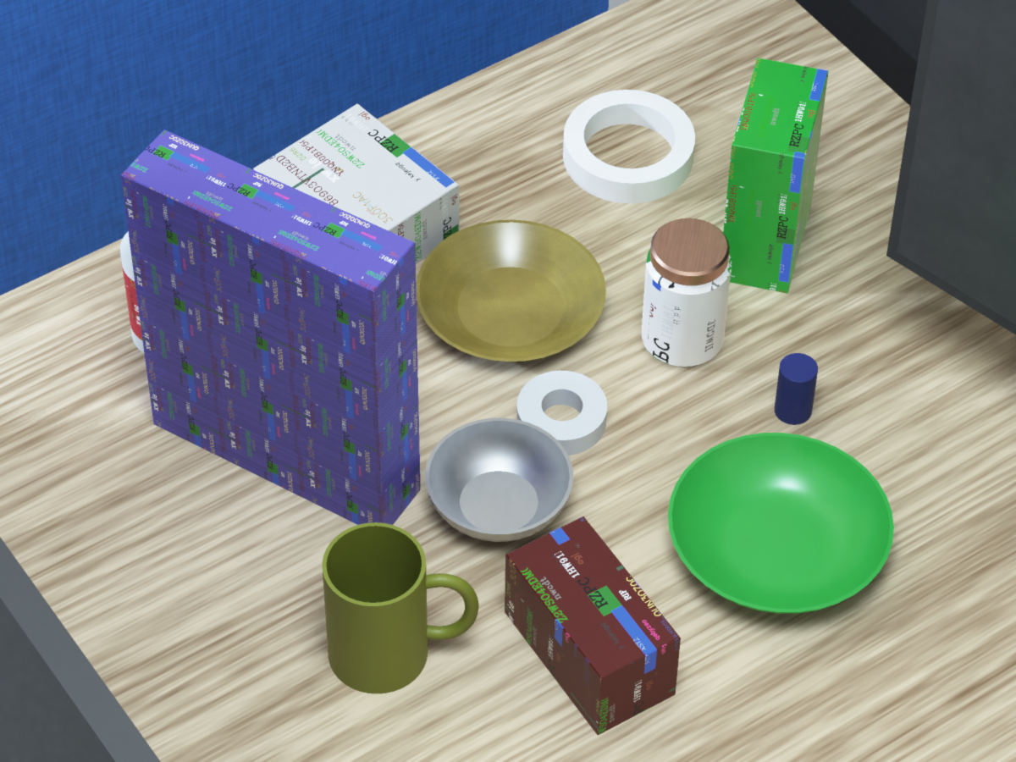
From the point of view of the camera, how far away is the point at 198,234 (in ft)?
6.628

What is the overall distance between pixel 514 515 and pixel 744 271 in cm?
30.0

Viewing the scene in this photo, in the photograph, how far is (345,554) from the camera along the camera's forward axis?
2051 mm

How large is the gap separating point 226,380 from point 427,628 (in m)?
0.239

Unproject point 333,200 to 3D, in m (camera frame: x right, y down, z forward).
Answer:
(-0.139, -0.144, 2.304)

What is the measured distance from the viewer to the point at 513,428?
7.206 ft

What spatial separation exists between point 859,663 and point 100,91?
877 millimetres

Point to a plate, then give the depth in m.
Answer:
[510, 290], 2.321 m

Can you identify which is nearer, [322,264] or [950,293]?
[322,264]

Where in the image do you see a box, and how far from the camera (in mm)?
(591, 625), 2028 mm

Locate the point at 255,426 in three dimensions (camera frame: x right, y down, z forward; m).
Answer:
(-0.188, 0.034, 2.155)

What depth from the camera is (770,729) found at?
2.060 meters

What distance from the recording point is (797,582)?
7.014 feet

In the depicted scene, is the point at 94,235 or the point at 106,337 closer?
the point at 106,337

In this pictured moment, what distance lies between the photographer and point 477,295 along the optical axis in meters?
2.317

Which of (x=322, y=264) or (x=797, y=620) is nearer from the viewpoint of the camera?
(x=322, y=264)

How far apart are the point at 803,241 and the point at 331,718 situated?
0.591 metres

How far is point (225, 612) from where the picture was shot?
2.121 metres

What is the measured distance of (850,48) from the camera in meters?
2.621
